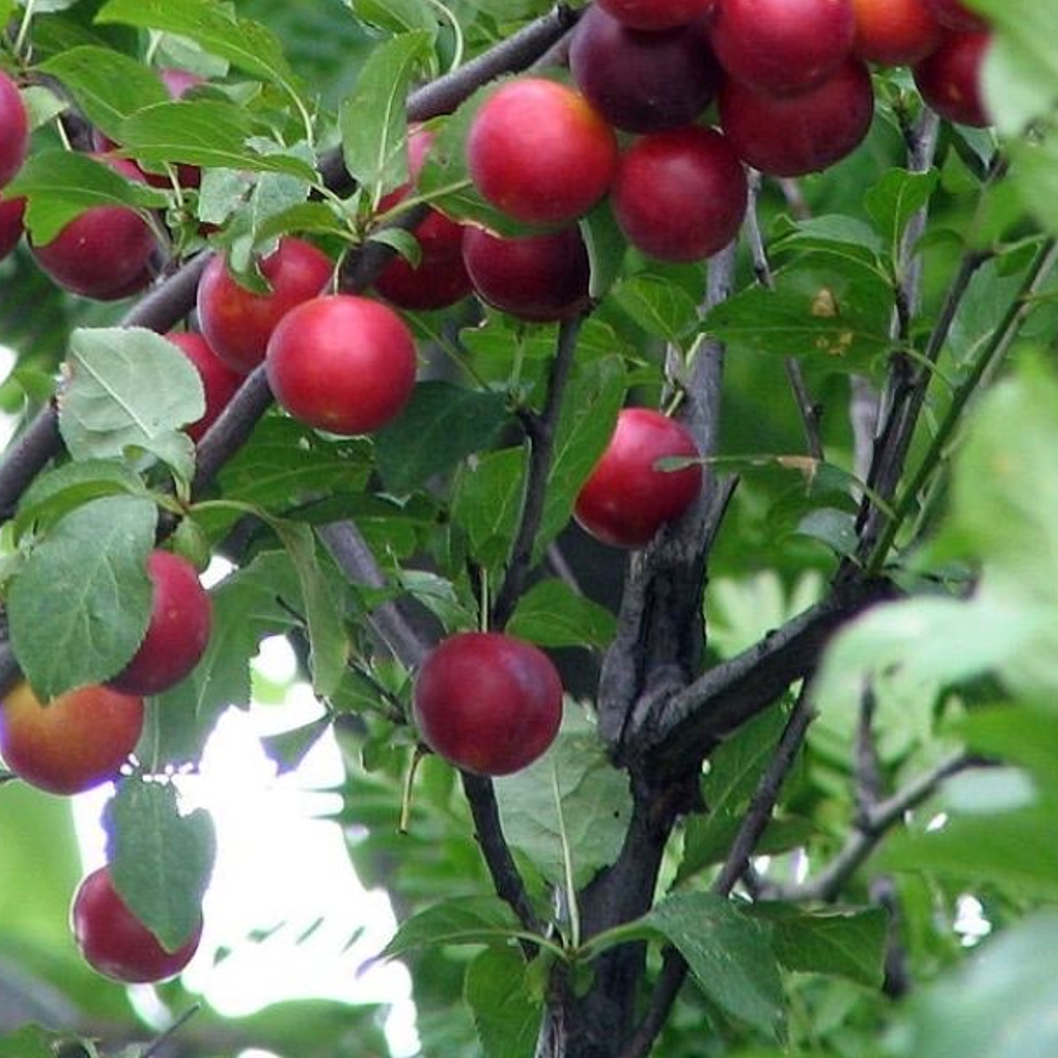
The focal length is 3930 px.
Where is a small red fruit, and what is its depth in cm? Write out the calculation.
Pixel: (541, 152)
Opposite edges: (483, 105), (598, 201)
Span in the image = √((598 − 483)² + (201 − 105)²) = 150 px
Real span ≈ 2.8 cm
Distance from the camera = focal length × real span ÷ span in the image = 3930 × 2.8 ÷ 150 = 73.4 cm
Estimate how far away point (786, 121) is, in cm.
73.3
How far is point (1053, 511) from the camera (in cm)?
49.2
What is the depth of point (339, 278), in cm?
78.2
